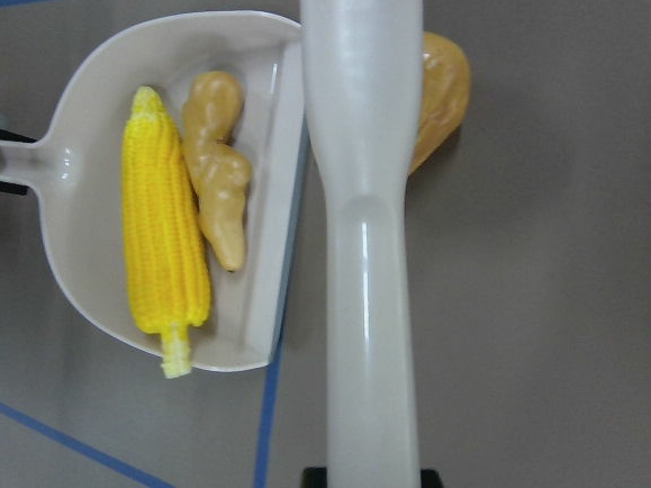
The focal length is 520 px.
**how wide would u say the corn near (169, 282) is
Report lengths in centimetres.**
Roughly 4.9 centimetres.

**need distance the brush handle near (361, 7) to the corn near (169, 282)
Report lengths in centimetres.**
Roughly 24.5 centimetres.

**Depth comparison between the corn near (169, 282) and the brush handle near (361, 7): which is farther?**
The corn.

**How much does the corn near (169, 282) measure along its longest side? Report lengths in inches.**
Roughly 8.2 inches.

